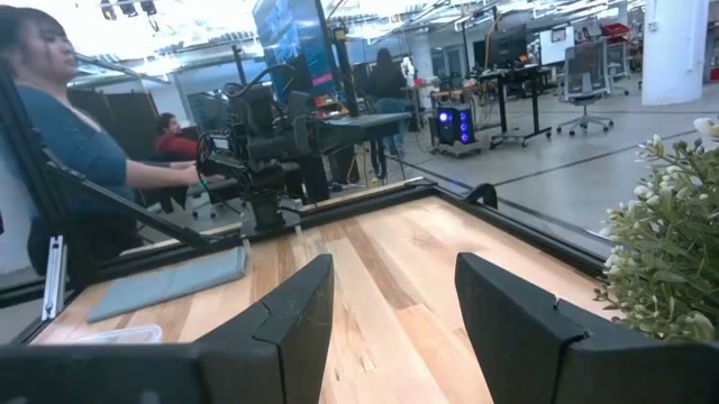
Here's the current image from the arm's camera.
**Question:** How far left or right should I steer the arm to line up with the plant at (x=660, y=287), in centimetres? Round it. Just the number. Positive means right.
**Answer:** +12

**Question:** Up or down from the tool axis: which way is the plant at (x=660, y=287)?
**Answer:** down

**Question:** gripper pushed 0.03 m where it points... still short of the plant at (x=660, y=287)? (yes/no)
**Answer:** yes

